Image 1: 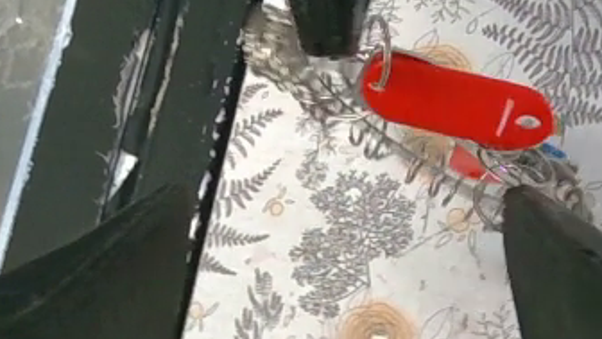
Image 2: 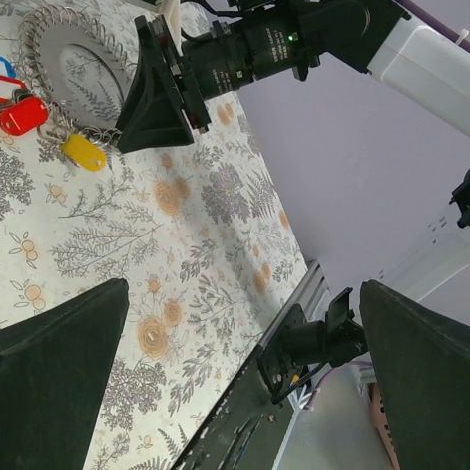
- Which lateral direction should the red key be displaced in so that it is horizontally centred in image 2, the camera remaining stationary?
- Right
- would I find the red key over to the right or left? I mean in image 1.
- Right
